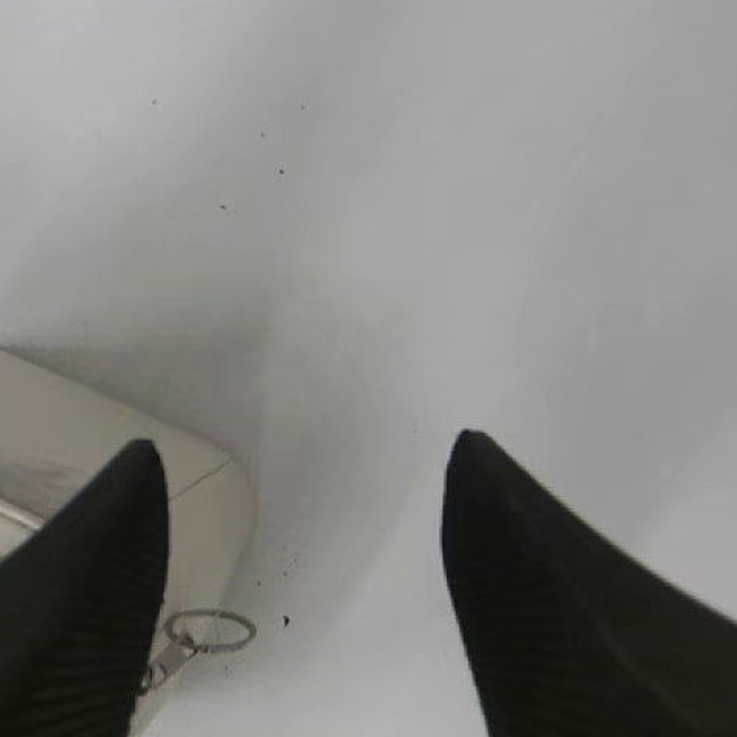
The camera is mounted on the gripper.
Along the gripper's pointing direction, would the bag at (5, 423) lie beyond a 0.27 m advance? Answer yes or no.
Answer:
No
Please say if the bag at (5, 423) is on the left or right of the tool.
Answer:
Left
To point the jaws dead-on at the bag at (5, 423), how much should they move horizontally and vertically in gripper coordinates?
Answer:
Left: 0.107 m, down: 0.068 m
